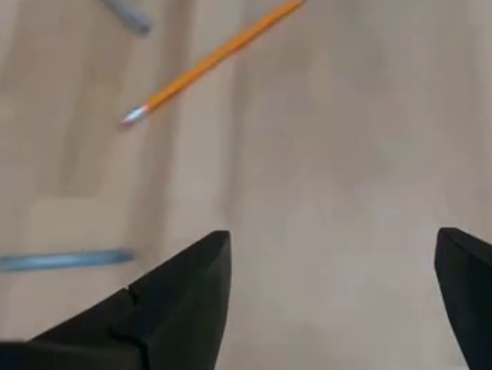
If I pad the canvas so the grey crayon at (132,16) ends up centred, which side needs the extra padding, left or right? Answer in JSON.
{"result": "left"}
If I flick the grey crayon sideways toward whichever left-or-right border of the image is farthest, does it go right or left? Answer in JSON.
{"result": "right"}
